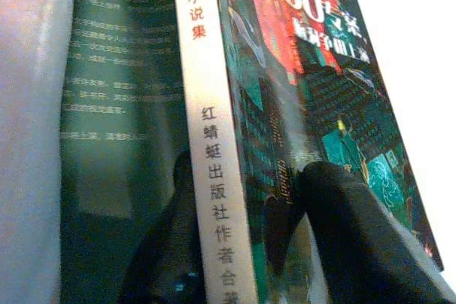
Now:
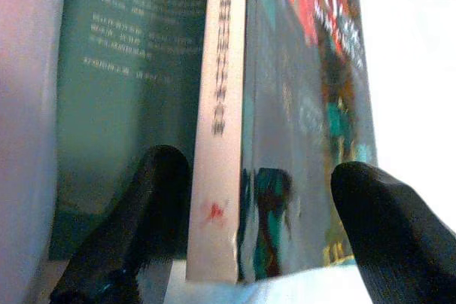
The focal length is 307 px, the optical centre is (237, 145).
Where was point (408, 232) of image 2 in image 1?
on the gripper
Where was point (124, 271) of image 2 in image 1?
on the gripper
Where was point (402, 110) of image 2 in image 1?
out of view
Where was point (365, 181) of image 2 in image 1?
on the gripper
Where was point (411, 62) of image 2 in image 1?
out of view
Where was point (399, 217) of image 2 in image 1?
on the gripper
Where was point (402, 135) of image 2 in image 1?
out of view
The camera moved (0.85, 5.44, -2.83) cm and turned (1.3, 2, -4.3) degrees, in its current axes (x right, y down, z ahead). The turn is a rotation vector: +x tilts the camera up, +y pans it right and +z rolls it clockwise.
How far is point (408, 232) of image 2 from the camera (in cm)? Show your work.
In image 1: it moves with the camera, so can't triangulate
Depth ≈ 6.3 cm
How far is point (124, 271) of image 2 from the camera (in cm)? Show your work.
In image 1: it moves with the camera, so can't triangulate
Depth ≈ 5.9 cm
